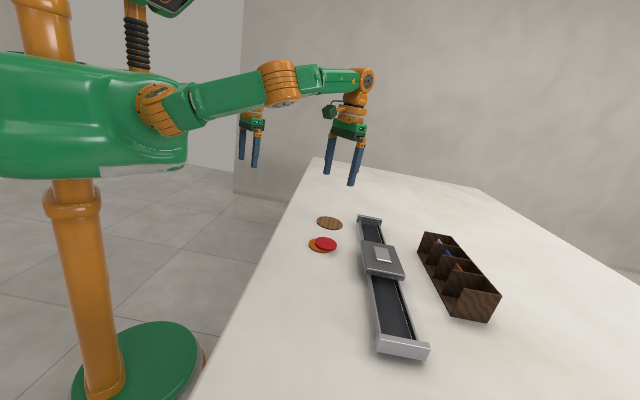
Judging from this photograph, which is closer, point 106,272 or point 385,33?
point 106,272

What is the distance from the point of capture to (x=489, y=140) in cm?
247.1

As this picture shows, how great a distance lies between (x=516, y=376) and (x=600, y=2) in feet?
10.287

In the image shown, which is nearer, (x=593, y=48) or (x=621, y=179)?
(x=593, y=48)

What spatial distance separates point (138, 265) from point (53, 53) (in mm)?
1454

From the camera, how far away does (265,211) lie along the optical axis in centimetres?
258.3

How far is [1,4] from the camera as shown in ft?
7.949

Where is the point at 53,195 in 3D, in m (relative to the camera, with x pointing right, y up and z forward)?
(-0.585, 0.010, 0.552)

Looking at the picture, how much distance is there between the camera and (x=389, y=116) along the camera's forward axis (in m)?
2.460

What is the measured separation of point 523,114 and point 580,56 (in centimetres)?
58.6

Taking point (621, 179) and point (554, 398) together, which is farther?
point (621, 179)

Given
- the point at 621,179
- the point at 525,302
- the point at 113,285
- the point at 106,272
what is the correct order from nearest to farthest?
the point at 106,272, the point at 525,302, the point at 113,285, the point at 621,179

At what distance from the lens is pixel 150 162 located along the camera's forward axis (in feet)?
1.779

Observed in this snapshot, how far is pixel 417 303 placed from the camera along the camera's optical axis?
0.619 meters

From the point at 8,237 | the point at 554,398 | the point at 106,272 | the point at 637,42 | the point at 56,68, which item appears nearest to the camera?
the point at 56,68

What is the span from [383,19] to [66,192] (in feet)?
8.265

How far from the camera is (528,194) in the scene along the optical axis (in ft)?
8.625

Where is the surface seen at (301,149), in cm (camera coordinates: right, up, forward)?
(-19.4, 52.9, 263.5)

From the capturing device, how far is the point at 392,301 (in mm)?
597

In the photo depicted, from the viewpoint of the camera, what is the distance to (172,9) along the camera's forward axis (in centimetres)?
54.6

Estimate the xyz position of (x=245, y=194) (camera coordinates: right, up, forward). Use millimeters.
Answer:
(-847, 63, 2859)

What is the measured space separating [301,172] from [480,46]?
6.519 feet

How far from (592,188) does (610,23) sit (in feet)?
4.835
